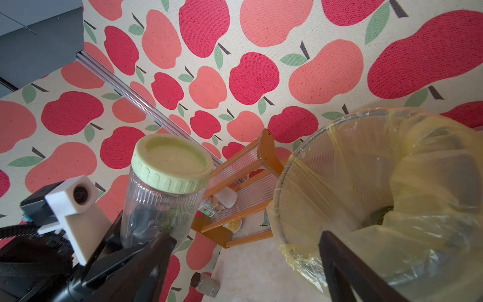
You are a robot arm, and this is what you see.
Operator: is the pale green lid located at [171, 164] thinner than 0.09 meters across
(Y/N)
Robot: Y
